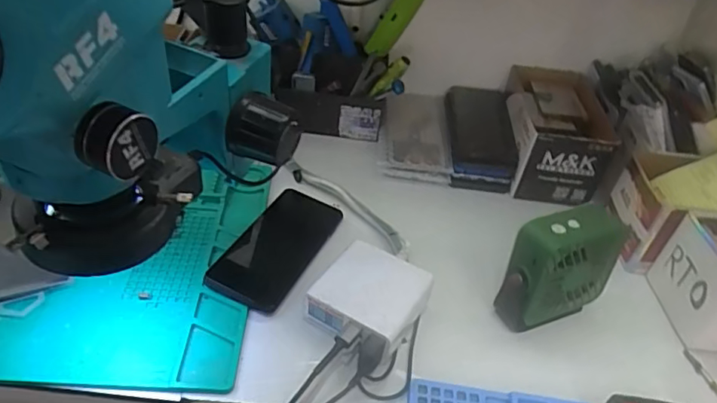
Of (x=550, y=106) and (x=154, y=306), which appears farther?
(x=550, y=106)

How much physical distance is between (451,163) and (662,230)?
0.230 meters

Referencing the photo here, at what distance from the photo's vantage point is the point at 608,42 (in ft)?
2.316

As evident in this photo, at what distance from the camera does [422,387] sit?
0.425 metres

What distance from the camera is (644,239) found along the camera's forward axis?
552mm

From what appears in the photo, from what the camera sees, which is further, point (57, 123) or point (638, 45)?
point (638, 45)

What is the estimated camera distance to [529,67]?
0.739 metres

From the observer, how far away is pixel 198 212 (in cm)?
56.0

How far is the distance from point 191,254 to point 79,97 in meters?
0.310

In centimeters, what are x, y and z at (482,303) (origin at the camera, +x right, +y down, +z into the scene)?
(11.9, 9.9, 51.5)

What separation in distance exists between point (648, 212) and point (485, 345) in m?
0.222

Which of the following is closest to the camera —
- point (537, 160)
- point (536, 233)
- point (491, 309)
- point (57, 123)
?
point (57, 123)

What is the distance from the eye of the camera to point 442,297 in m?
0.517

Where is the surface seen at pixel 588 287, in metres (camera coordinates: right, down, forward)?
(0.212, 0.079, 0.494)

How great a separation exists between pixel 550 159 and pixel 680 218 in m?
0.145

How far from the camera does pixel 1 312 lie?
442 millimetres

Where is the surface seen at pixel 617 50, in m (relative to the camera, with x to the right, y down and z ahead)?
(0.344, -0.202, 0.718)

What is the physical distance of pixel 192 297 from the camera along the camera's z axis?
18.66 inches

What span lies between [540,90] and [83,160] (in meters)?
0.612

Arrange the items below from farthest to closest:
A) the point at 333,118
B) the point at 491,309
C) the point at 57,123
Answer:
the point at 333,118
the point at 491,309
the point at 57,123

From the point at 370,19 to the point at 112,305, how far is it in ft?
1.461

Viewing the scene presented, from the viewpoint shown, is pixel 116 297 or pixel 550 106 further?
pixel 550 106

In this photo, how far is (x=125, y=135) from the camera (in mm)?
228
